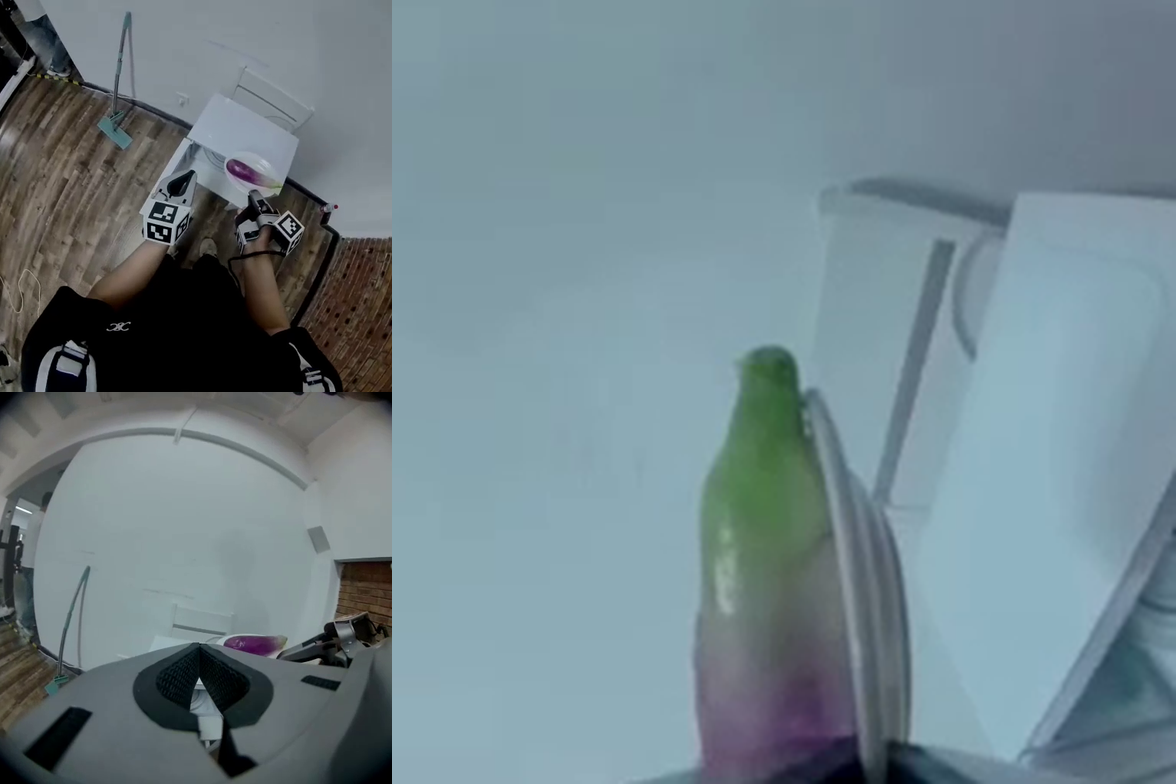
(1) Quick one: depth of the microwave at pixel column 1102, row 442?
Solution: The microwave at pixel column 1102, row 442 sits about 29.5cm away.
(2) What's the camera's distance to the eggplant at pixel column 764, row 572?
Solution: About 10.4cm.
(3) State how much farther from the camera point column 665, row 183 is than point column 1067, row 552.
Solution: My estimate is 16.9cm.
(4) How far into the scene is point column 1067, row 479, counting from the camera?
Solution: Maybe 32.4cm.
(5) Depth ordering question: point column 652, row 424 in front of point column 686, row 682 relative to the camera? Reply YES or NO.
Solution: YES.
